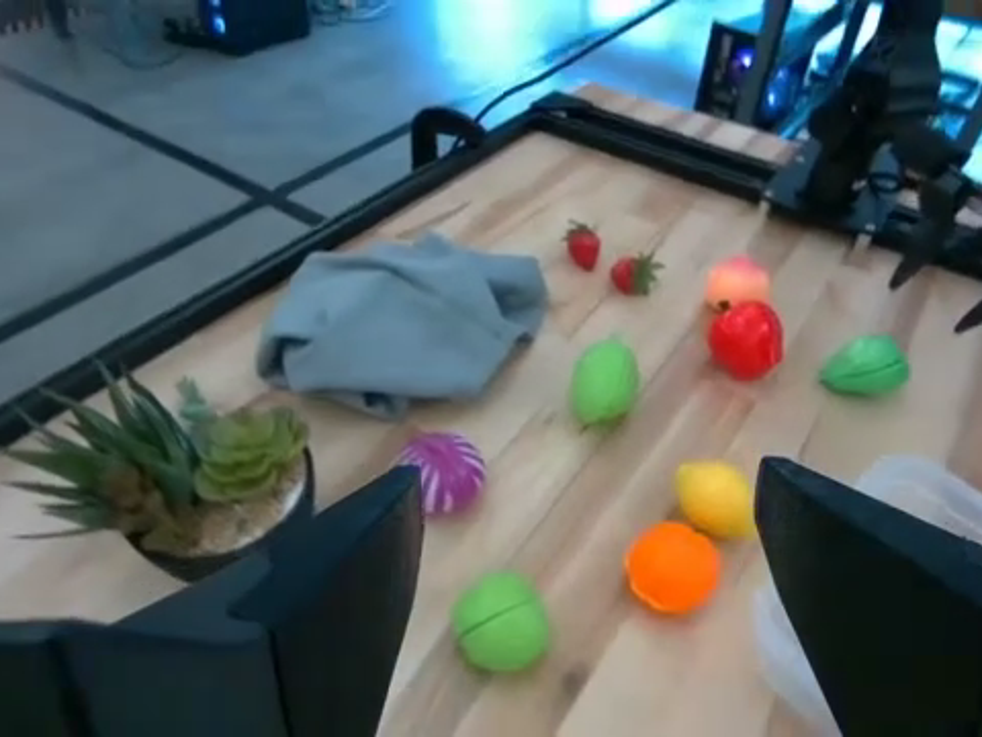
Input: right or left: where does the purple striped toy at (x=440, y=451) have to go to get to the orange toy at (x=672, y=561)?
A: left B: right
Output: B
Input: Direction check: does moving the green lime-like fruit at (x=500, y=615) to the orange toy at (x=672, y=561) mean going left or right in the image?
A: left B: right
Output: B
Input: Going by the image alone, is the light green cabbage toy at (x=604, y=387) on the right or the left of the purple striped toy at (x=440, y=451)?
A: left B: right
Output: B
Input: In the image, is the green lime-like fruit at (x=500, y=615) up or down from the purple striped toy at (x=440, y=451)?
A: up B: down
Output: B
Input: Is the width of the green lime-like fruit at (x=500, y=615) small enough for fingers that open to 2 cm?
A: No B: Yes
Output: A
